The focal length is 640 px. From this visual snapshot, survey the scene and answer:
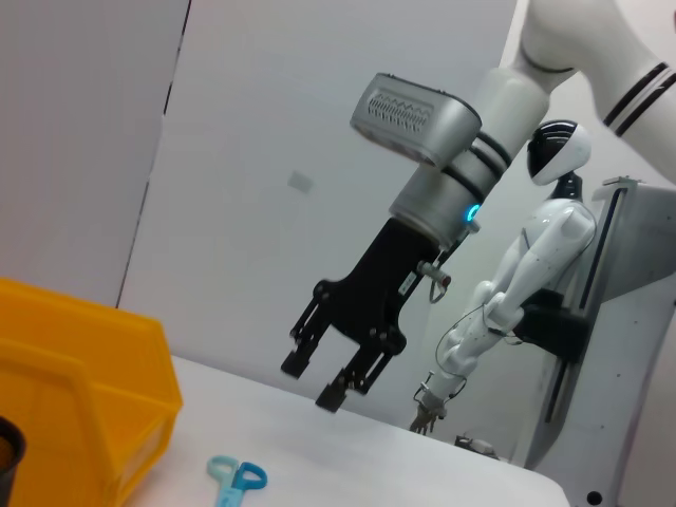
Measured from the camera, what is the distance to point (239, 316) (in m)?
0.848

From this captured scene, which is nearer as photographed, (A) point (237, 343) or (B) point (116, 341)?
(B) point (116, 341)

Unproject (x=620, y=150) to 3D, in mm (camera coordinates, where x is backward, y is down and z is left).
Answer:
(-2624, -428, -1170)

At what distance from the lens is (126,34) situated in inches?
32.41

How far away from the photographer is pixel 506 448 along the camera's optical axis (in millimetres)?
2192

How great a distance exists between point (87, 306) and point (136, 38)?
0.443 metres

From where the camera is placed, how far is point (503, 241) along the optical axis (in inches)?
100.36

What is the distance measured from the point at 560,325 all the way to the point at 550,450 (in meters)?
0.381

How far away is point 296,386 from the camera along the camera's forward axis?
2.770ft

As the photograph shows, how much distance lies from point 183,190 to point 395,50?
1.077ft

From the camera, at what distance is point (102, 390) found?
52.0cm

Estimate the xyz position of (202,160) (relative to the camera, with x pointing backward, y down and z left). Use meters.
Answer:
(-0.844, -0.126, 0.168)

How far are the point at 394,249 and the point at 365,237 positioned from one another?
23.8cm

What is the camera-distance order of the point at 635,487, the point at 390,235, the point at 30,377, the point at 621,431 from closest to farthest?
the point at 30,377, the point at 390,235, the point at 621,431, the point at 635,487

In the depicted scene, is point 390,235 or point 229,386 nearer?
point 390,235

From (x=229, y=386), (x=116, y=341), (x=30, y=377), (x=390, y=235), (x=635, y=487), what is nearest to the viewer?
(x=30, y=377)

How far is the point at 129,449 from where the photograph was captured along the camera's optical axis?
1.387ft

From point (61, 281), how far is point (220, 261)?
0.212 meters

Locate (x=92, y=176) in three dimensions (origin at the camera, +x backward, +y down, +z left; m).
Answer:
(-0.843, -0.103, 0.310)

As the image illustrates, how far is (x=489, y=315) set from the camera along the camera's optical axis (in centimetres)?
190.2

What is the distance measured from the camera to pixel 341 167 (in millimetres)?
827

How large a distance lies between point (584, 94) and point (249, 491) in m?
2.492
